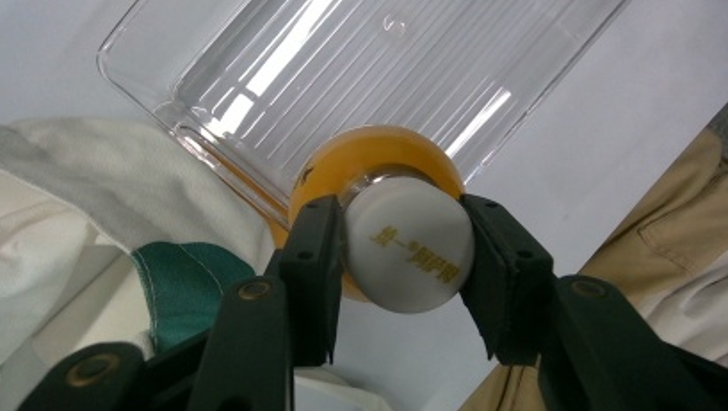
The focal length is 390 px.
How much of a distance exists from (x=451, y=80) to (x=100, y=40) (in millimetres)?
212

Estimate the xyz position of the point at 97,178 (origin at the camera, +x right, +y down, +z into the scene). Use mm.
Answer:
(-96, -10, 138)

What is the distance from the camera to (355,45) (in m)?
0.238

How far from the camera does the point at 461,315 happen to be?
0.917 ft

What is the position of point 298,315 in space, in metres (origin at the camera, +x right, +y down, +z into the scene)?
(-0.013, 0.021, 0.075)

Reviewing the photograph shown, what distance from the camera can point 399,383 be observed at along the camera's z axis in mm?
281

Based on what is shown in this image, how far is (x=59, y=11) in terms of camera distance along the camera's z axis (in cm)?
21.6

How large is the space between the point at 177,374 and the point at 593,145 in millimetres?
295

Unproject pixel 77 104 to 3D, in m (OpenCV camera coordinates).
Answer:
(-0.168, -0.060, 0.223)

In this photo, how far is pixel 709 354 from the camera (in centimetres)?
34.8

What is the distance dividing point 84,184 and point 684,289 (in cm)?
46.3

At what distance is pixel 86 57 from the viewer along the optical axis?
0.724 ft

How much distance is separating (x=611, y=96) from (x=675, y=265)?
19.5cm

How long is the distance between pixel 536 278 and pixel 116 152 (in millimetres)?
155

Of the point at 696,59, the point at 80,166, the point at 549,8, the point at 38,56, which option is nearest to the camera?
the point at 80,166

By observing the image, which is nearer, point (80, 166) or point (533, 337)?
point (533, 337)

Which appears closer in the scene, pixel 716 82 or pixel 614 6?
pixel 614 6

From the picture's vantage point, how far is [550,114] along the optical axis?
0.265 metres

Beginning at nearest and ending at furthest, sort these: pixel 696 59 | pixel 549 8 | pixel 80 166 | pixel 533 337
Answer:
pixel 533 337 → pixel 80 166 → pixel 549 8 → pixel 696 59

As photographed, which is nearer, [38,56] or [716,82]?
[38,56]

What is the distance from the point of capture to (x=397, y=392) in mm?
281

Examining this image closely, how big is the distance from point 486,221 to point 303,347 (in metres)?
0.050

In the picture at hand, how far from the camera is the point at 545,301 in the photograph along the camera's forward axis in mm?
75
